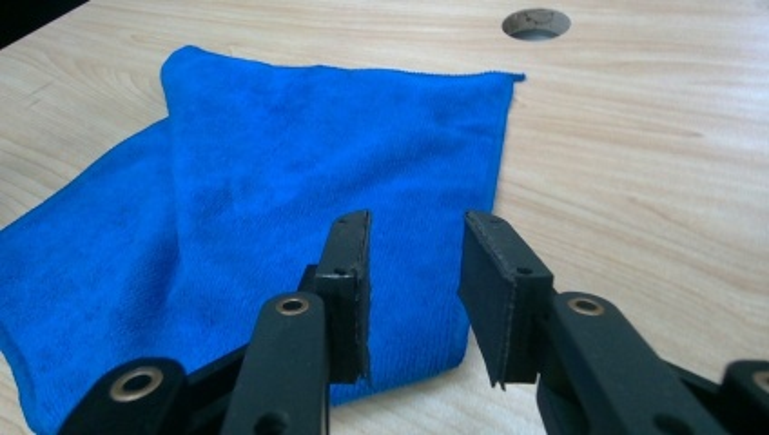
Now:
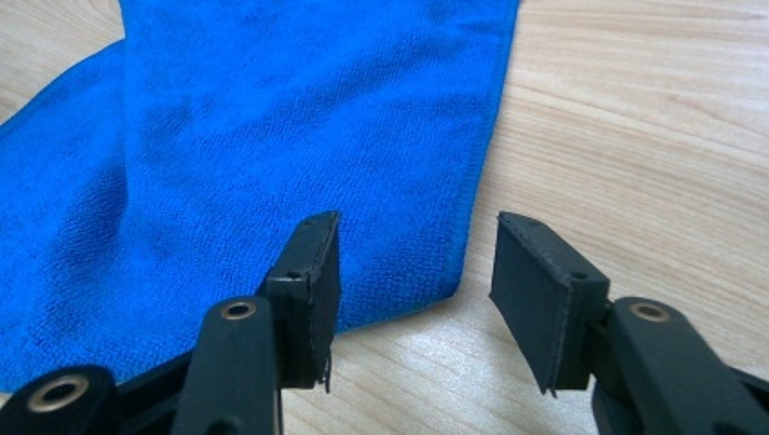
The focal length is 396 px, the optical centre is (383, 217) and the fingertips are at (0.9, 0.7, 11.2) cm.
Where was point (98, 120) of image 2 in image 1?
[145, 194]
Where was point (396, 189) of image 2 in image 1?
[409, 271]
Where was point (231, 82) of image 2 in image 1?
[263, 165]
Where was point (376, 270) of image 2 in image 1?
[397, 345]
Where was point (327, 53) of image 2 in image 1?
[348, 145]
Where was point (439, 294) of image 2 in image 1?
[448, 365]
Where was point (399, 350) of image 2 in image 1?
[414, 412]
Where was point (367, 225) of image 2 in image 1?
[387, 303]
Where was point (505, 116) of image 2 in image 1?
[498, 209]
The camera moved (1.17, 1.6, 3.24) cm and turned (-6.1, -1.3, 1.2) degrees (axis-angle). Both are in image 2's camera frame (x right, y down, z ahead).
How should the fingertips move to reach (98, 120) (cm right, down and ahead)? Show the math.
Same point in image 1: (145, 194)
Lens distortion: small
With the camera's turn undone = (145, 194) rotated by (6.1, 1.3, -1.2) degrees = (154, 157)
Parallax in x = 154 - 98 = 56 px
Pixels from centre = 154 - 383 = -229 px
Depth = (focal length * move right - pixels from centre * move ahead) / parallax = (396 * 1.17 - (-229) * 3.24) / 56 = (463.32 - (-741.96)) / 56 = 1205.28 / 56 = 21.5 cm
Right of the camera: about -15.7 cm
Down from the camera: about -5.3 cm
From the fingertips = (right, down, depth) - fingertips = (-15.7, -5.3, 21.5) - (0.9, 0.7, 11.2) = (-16.6, -6.0, 10.3) cm
Would the fingertips close on that exact spot? no
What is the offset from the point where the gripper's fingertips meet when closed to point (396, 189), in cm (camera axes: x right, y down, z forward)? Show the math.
Same point in image 1: (409, 271)
Lens distortion: small
With the camera's turn undone = (409, 271) rotated by (6.1, 1.3, -1.2) degrees = (418, 228)
Parallax in y = 228 - 189 = 39 px
Pixels from centre = 228 - 217 = 11 px
Depth = (focal length * move down - pixels from centre * move ahead) / parallax = (396 * 1.6 - 11 * 3.24) / 39 = (633.6 - 35.64) / 39 = 597.96 / 39 = 15.3 cm
Right of the camera = (x - centre x) * depth / focal length = (396 - 383) * 15.3 / 396 = 0.5 cm
Down from the camera = (y - centre y) * depth / focal length = (189 - 217) * 15.3 / 396 = -1.1 cm
From the fingertips = (right, down, depth) - fingertips = (0.5, -1.1, 15.3) - (0.9, 0.7, 11.2) = (-0.4, -1.8, 4.1) cm
Would the fingertips close on that exact spot? no
